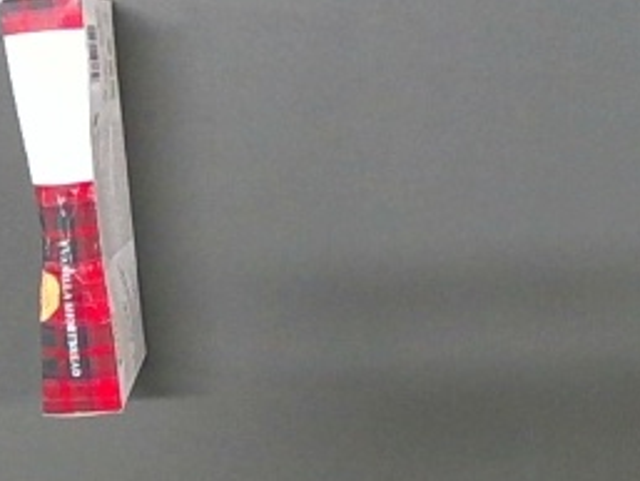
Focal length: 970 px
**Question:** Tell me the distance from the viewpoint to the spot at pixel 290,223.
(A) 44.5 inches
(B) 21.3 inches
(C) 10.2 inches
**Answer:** B

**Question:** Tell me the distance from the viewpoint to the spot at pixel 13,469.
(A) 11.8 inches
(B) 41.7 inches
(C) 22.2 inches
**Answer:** C

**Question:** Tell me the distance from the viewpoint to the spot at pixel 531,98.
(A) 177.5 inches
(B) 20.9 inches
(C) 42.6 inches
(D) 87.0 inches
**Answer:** B

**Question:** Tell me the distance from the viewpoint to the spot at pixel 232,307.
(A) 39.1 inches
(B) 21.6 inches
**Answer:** B

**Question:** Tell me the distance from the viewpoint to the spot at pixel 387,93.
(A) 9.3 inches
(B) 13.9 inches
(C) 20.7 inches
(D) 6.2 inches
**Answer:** C

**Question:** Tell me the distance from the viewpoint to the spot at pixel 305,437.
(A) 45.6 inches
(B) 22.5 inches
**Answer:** B

